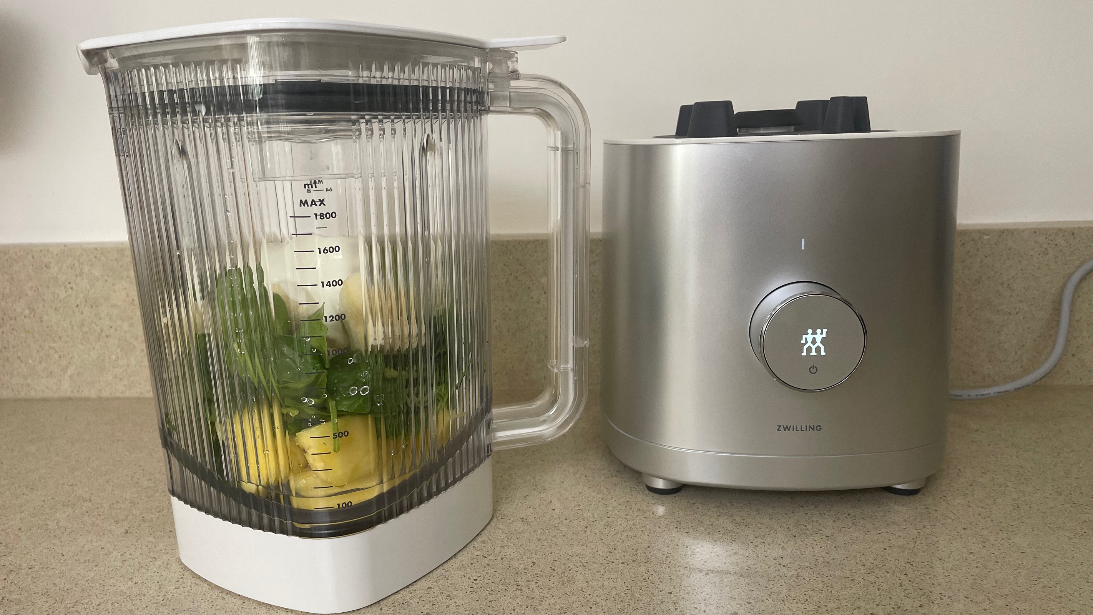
[INFO] viewer distance to the white blender lid at pixel (303, 24): 14.7 inches
[INFO] shallower of the yellow fruit chunk at pixel (336, 499) and the surface at (510, 512): the yellow fruit chunk at pixel (336, 499)
[INFO] closest to lens, the surface at (296, 55) or the clear jug handle at pixel (562, 250): the surface at (296, 55)
[INFO] the banana piece at pixel (378, 316) depth: 16.7 inches
